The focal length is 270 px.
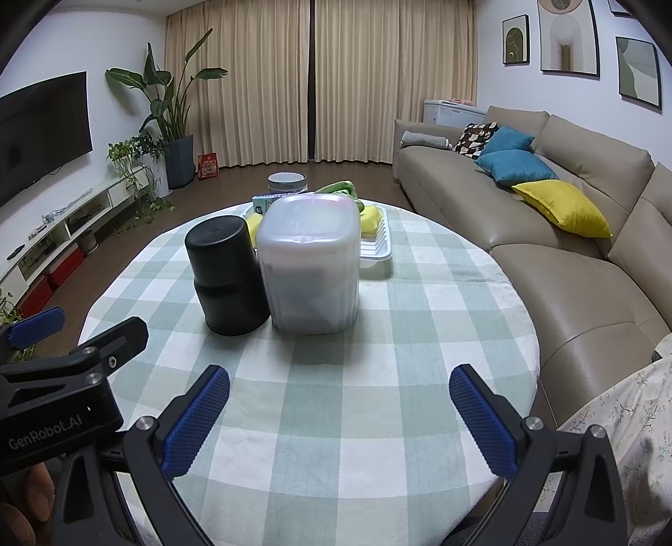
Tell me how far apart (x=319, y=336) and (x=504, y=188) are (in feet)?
4.00

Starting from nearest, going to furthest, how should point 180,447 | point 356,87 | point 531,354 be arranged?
point 180,447 → point 531,354 → point 356,87

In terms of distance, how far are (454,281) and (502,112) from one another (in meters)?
2.07

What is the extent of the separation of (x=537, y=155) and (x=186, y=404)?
69.24 inches

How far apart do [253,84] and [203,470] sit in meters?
3.19

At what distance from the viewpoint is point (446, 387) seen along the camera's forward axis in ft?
0.75

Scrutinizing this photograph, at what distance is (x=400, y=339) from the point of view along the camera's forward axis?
0.926 feet

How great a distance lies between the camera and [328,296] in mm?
250

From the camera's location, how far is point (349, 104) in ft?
8.07

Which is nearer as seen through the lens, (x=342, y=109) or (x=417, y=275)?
(x=417, y=275)

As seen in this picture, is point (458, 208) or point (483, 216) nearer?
point (483, 216)

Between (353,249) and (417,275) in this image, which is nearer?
(353,249)

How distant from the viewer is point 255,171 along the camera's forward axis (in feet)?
8.67

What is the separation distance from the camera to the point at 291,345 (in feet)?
0.91

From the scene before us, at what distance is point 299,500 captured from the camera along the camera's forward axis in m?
0.15

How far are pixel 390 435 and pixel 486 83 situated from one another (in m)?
3.04

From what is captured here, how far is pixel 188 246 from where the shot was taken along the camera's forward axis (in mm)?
235

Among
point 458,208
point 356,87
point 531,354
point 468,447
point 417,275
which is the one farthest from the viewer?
point 356,87

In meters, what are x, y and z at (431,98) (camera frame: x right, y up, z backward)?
(1.020, 1.914, -2.321)

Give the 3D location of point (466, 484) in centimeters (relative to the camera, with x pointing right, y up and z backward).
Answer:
(10.7, -16.9, -14.7)

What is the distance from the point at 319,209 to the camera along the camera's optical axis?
10.19 inches

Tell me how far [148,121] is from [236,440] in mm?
3054

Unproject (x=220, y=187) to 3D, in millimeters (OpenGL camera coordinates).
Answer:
(-1091, 822, -2274)
